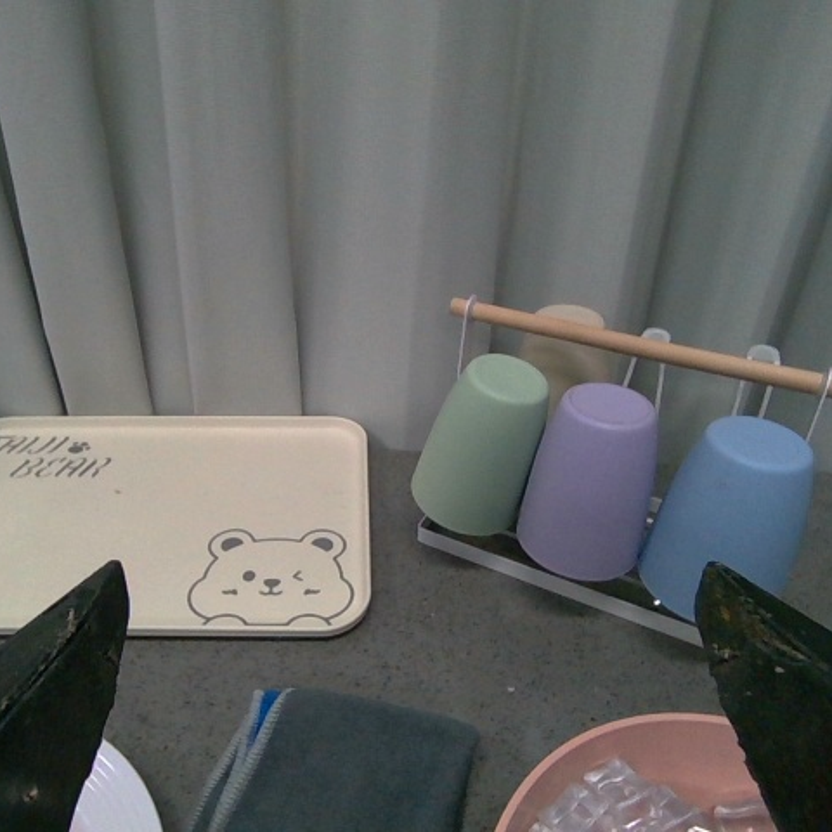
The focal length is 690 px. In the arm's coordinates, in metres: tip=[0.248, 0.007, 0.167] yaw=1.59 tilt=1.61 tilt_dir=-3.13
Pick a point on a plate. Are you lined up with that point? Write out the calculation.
Plate: at (117, 805)
Where the gripper would land if lowered straight down: below the picture
Gap right in the picture ≈ -0.126 m
Gap up in the picture ≈ 0.131 m
Picture right, in the arm's axes = (cos(yaw), sin(yaw)) = (cos(1.59), sin(1.59)) = (-0.019, 1.000)
Picture up, in the arm's axes = (-sin(yaw), cos(yaw)) = (-1.000, -0.019)
Move = gap right × picture right + gap up × picture up = -0.126 × (-0.019, 1.000) + 0.131 × (-1.000, -0.019) = (-0.129, -0.128) m
New position = tip + move = (0.248, 0.007) + (-0.129, -0.128) = (0.119, -0.121) m
Distance to move = √((-0.129)² + (-0.128)²) = 0.182 m
Lined up (within 0.02 m)? 0.182 ≥ 0.02, so no
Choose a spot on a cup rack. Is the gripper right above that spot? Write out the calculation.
Cup rack: at (624, 597)
Where the gripper would land if lowered straight down: below the picture
Gap right in the picture ≈ 0.177 m
Gap up in the picture ≈ 0.283 m
Picture right, in the arm's axes = (cos(yaw), sin(yaw)) = (cos(1.59), sin(1.59)) = (-0.019, 1.000)
Picture up, in the arm's axes = (-sin(yaw), cos(yaw)) = (-1.000, -0.019)
Move = gap right × picture right + gap up × picture up = 0.177 × (-0.019, 1.000) + 0.283 × (-1.000, -0.019) = (-0.286, 0.172) m
New position = tip + move = (0.248, 0.007) + (-0.286, 0.172) = (-0.038, 0.179) m
Distance to move = √((-0.286)² + 0.172²) = 0.334 m
Lined up (within 0.02 m)? 0.334 ≥ 0.02, so no
